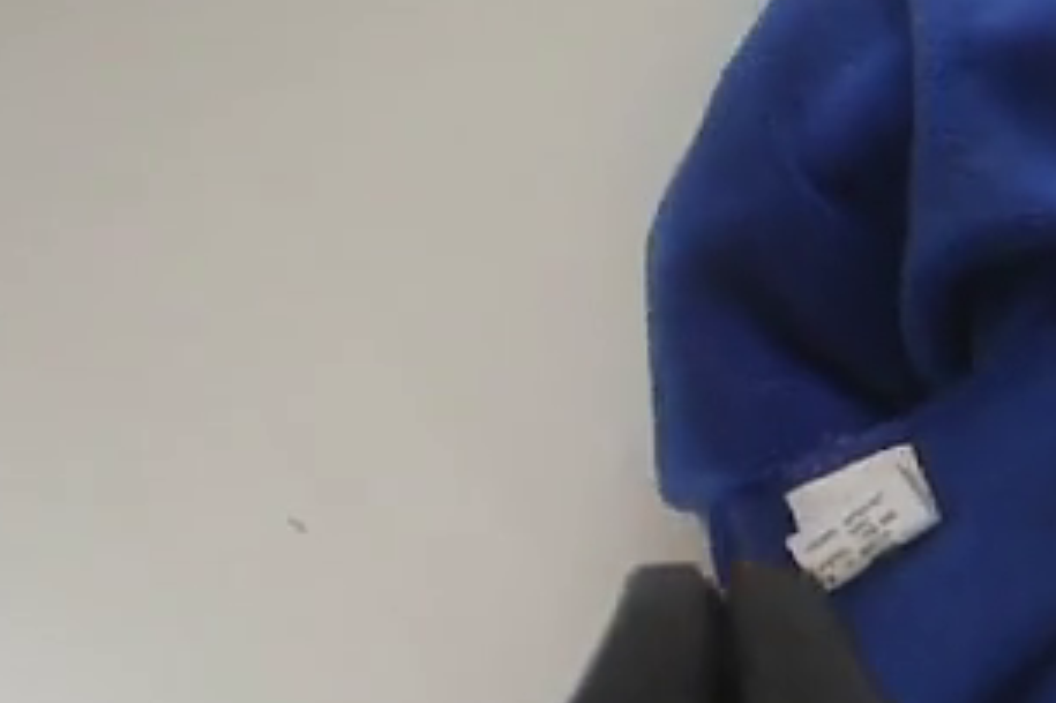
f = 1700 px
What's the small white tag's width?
1.7 centimeters
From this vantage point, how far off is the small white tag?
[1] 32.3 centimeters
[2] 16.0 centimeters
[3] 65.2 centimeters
1
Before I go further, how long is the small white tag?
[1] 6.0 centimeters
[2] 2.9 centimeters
2
